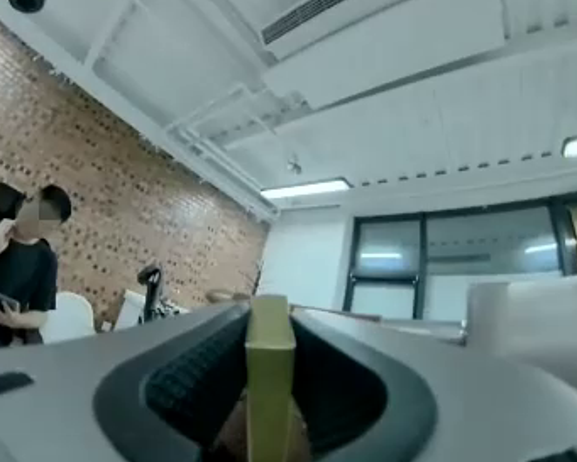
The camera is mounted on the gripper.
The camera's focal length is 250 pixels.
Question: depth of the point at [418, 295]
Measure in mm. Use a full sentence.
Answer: The camera is separated from the point at [418, 295] by 2810 millimeters.

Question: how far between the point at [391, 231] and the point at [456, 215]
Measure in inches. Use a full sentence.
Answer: As the crow flies, the point at [391, 231] to the point at [456, 215] is 32.9 inches.

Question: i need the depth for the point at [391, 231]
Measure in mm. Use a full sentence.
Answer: The point at [391, 231] has a depth from the camera of 3241 millimeters.

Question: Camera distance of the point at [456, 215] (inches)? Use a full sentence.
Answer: Along the camera's viewing axis, the point at [456, 215] is 115.7 inches out.

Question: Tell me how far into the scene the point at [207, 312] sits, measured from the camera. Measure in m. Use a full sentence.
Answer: Relative to the camera, the point at [207, 312] sits at a depth of 0.101 meters.

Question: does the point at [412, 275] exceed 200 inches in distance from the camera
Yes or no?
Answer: no

